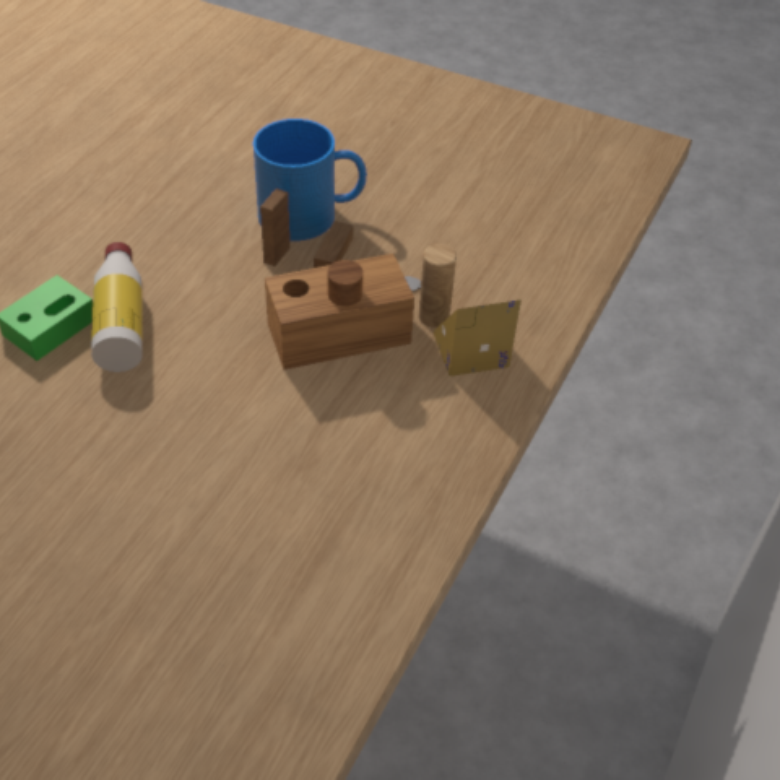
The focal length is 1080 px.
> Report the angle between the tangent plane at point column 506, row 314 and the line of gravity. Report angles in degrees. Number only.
0
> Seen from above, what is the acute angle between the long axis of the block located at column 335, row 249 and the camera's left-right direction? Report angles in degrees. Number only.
72
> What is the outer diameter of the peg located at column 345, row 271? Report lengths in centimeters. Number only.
3.5
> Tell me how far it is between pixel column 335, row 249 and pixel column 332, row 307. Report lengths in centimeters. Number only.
15.1
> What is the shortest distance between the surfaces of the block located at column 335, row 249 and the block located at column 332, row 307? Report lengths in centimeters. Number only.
5.4
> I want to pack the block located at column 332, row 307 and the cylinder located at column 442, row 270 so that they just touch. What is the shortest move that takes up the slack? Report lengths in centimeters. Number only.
1.9
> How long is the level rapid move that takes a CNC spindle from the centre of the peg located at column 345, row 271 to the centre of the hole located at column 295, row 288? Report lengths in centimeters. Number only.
5.0
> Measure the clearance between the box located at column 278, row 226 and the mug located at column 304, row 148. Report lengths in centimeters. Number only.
0.9
